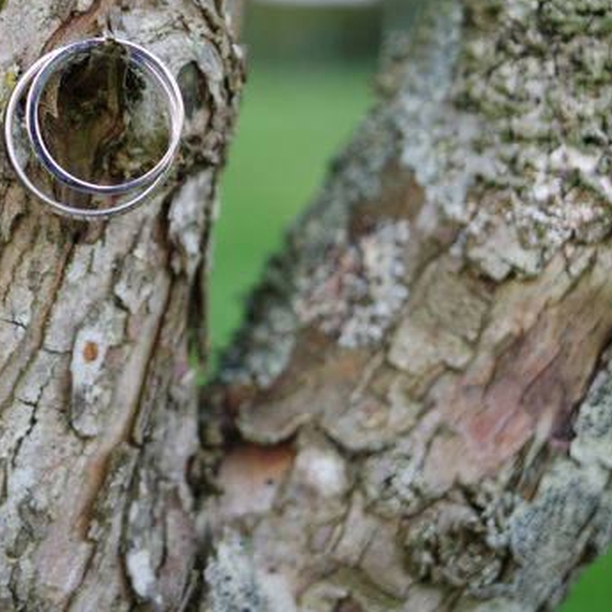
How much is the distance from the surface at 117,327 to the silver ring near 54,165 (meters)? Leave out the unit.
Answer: 0.025
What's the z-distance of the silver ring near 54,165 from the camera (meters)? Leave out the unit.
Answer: 0.200
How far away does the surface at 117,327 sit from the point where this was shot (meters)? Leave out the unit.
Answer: 0.213
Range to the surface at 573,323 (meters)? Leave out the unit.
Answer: 0.219
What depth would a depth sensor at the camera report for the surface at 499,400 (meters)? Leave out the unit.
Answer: 0.222
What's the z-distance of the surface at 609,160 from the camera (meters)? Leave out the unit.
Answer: 0.217
